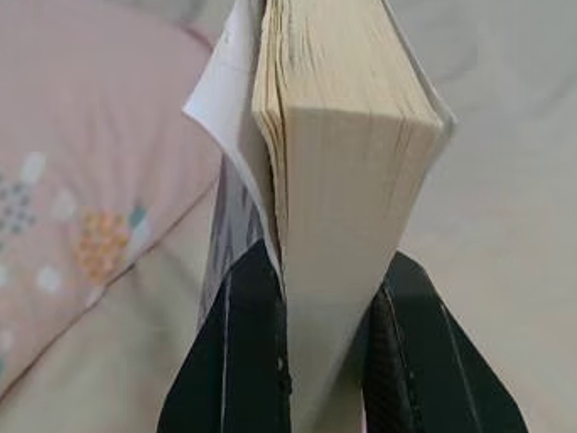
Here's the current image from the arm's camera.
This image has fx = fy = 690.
[INFO] 3D dist the thick paperback book at x=338, y=110 to the point at x=112, y=427 (cm): 43.2
[INFO] the thick paperback book at x=338, y=110 vs the point at x=107, y=292 nearer: thick paperback book at x=338, y=110
[INFO] depth reading for the point at x=265, y=332 (cm): 7.9
[INFO] further back: the point at x=483, y=106 or the point at x=269, y=182: point at x=483, y=106
